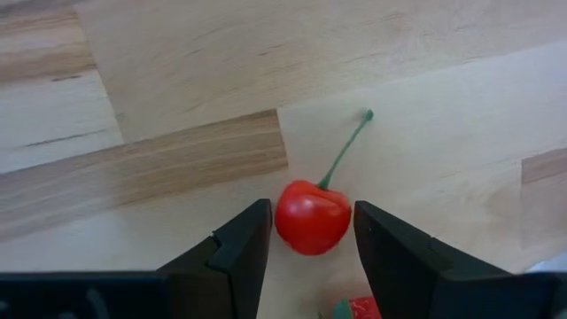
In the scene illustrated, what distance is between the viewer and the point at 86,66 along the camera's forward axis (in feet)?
0.289

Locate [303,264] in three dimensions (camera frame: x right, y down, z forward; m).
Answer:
(0.007, 0.040, 0.113)

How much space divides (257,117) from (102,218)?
0.214 feet

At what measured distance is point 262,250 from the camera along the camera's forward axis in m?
0.089

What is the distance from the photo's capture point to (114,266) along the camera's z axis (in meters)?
0.105

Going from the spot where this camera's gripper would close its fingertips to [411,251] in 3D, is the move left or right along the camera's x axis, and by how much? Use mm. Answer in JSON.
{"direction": "right", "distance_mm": 19}

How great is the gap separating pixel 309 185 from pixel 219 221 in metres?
0.036

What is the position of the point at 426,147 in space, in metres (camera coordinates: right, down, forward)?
(0.053, -0.006, 0.108)

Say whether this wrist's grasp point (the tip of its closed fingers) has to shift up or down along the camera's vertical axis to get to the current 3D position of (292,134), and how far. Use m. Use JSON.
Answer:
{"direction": "up", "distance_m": 0.029}

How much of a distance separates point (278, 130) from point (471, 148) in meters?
0.075

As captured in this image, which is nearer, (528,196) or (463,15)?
(463,15)

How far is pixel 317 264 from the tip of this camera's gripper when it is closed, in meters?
0.022

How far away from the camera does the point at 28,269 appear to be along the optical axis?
10.0cm

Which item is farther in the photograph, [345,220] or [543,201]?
[543,201]

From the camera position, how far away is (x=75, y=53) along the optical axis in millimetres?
87

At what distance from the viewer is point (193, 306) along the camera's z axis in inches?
1.57

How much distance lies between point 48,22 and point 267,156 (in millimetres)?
77

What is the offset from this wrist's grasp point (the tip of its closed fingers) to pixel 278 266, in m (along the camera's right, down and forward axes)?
(-0.013, 0.022, 0.002)

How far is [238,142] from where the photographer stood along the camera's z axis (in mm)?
99

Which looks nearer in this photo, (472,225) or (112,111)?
(112,111)

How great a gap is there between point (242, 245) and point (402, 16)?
0.292 feet

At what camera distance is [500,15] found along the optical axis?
0.326ft

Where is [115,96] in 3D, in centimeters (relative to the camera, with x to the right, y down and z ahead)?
(-5.5, -2.1, 9.1)

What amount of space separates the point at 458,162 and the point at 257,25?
9.0 centimetres

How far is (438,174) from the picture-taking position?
11.1 cm
